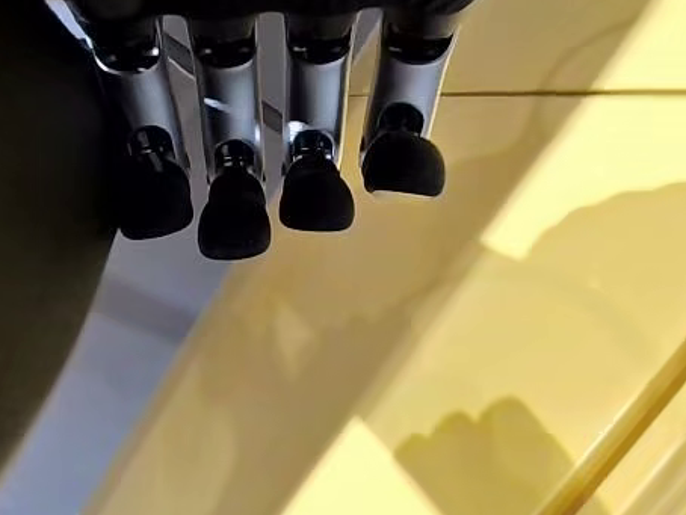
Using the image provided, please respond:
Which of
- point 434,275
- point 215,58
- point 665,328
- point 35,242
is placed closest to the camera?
point 35,242

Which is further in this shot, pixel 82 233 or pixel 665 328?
pixel 665 328

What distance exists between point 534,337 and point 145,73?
0.208m

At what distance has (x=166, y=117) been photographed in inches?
3.78

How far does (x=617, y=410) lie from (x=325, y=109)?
0.159m

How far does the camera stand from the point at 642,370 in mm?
192

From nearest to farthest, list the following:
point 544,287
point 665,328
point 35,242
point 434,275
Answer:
point 35,242 < point 665,328 < point 544,287 < point 434,275

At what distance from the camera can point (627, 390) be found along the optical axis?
19.4cm

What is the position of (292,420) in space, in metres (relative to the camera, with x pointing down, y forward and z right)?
(0.127, 0.374, -0.040)

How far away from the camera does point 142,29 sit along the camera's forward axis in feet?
0.248

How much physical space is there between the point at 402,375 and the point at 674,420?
140 millimetres

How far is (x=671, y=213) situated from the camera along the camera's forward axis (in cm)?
21.0

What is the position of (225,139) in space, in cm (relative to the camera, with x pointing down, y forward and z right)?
(-3.2, 12.5, -3.2)

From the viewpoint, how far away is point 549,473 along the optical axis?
0.202 m

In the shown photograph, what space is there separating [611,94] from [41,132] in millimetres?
283

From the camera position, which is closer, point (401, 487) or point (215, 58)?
point (215, 58)

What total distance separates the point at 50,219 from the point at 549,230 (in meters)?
0.242

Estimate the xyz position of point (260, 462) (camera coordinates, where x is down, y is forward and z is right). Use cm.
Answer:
(16.4, 38.4, -6.7)

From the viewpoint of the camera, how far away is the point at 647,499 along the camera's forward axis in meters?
0.180

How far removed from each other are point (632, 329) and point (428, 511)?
4.85 inches

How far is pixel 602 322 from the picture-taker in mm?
212

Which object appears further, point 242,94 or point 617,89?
point 617,89

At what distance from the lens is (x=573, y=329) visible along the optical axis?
8.69 inches
